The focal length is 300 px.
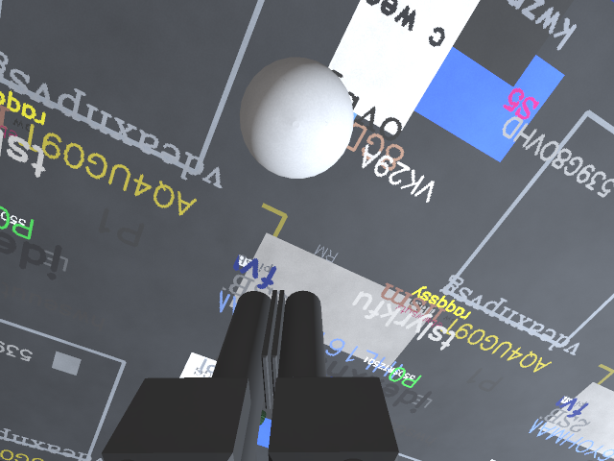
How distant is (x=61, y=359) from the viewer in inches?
10.04

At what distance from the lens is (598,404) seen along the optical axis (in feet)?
0.943

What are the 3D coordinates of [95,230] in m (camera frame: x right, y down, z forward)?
(-0.149, 0.000, 0.212)

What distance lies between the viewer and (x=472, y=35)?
0.561 ft

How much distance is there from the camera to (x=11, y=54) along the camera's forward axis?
17.0 centimetres

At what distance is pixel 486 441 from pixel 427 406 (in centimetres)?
8.6

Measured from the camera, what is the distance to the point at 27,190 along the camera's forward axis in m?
0.200

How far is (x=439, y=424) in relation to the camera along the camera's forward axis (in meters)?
0.294

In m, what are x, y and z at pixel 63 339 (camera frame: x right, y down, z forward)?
(-0.200, 0.090, 0.247)

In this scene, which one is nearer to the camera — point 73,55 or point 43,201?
point 73,55

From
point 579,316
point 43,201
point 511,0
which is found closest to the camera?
point 511,0

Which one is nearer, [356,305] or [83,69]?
[83,69]

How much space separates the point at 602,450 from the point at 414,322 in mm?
277

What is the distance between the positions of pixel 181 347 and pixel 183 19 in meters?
0.234

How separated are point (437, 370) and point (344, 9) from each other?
0.283 metres

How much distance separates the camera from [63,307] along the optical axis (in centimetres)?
23.5

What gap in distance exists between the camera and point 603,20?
0.169 meters

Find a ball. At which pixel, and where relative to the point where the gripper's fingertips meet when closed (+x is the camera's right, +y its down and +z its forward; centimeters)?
[296,117], offset (0.6, -8.0, 1.8)
